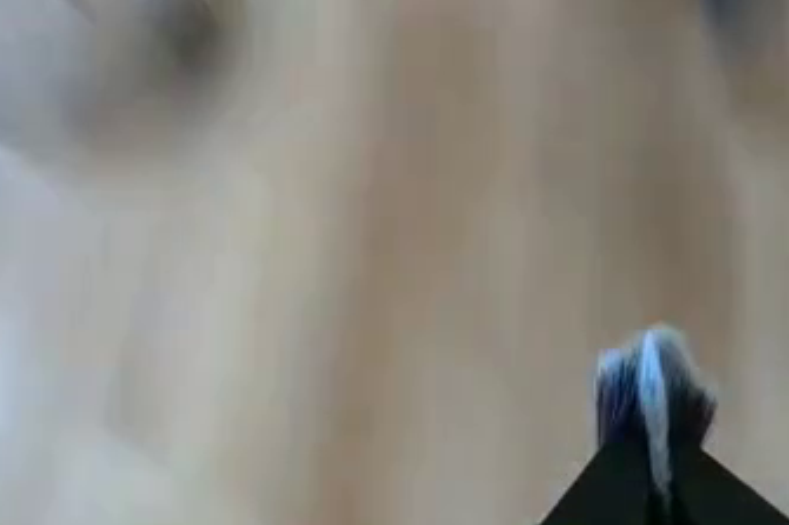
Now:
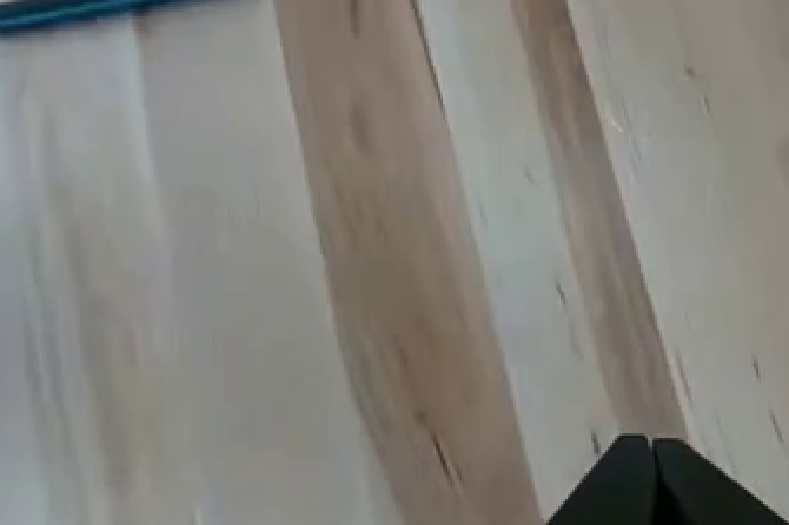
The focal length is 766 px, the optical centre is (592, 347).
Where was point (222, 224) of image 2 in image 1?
out of view
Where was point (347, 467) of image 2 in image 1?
out of view
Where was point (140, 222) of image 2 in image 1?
out of view
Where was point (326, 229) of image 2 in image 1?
out of view
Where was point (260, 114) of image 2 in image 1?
out of view
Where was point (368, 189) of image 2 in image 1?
out of view
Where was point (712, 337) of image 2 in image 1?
out of view
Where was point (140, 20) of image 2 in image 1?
out of view
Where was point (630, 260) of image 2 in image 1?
out of view
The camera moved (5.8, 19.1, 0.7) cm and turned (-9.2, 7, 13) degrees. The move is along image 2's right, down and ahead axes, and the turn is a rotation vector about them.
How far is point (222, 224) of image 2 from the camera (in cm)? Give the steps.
Same point in image 1: out of view, so can't triangulate
Depth ≈ 22.0 cm
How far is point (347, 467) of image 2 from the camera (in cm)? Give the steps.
Same point in image 1: out of view, so can't triangulate
Depth ≈ 20.6 cm
